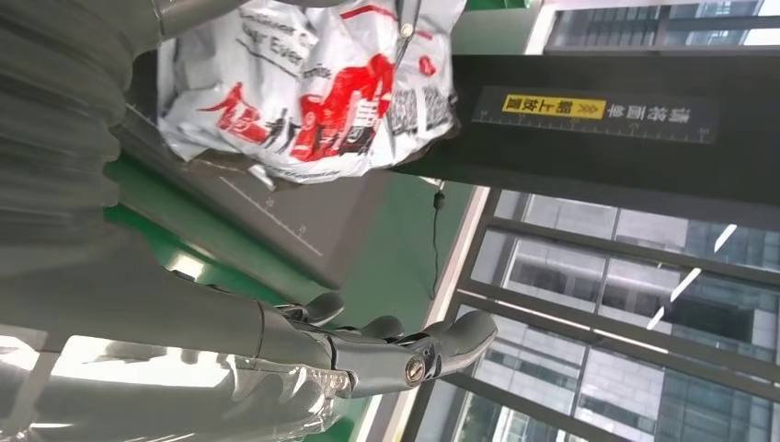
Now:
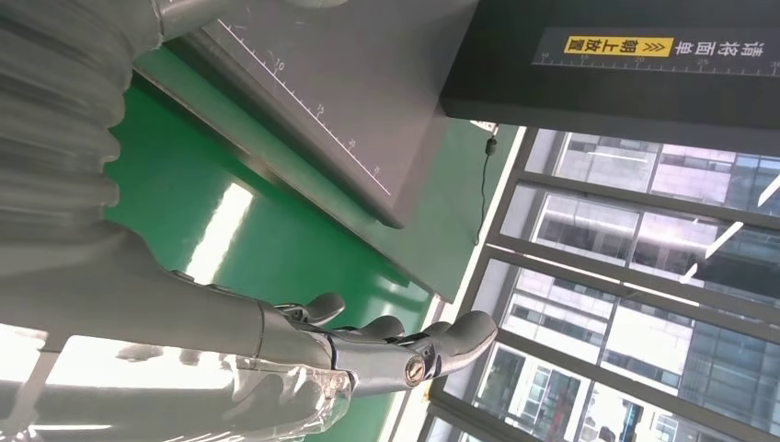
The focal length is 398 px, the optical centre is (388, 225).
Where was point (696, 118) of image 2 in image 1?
[630, 181]
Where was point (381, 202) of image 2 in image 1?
[310, 263]
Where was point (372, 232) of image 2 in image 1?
[305, 293]
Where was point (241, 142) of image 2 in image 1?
[134, 204]
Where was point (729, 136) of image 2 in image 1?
[664, 200]
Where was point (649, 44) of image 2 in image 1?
[583, 106]
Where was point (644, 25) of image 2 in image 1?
[578, 87]
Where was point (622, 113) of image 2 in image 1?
[559, 174]
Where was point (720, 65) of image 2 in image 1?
[650, 130]
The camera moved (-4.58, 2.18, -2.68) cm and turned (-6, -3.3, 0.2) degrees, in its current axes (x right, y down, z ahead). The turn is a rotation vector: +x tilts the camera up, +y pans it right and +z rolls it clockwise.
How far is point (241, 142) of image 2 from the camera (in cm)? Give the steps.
In image 1: (134, 204)
Lens distortion: small
Without the rotation = (134, 204) rotated by (6, 3.3, -0.2) degrees = (163, 164)
Parallax in x = 163 − 241 = -78 px
Pixels from centre = 163 − 388 = -225 px
Depth = (focal length × move right − pixels from centre × move ahead) / parallax = (398 × (-4.58) − (-225) × (-2.68)) / (-78) = (-1822.84 − 603) / (-78) = -2425.84 / (-78) = 31.1 cm
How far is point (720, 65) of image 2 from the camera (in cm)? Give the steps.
In image 1: (650, 130)
Lens distortion: small
Without the rotation = (650, 130) rotated by (6, 3.3, -0.2) degrees = (693, 79)
Parallax in x = 693 − 720 = -27 px
Pixels from centre = 693 − 388 = 305 px
Depth = (focal length × move right − pixels from centre × move ahead) / parallax = (398 × (-4.58) − 305 × (-2.68)) / (-27) = (-1822.84 − (-817.4)) / (-27) = -1005.44 / (-27) = 37.2 cm
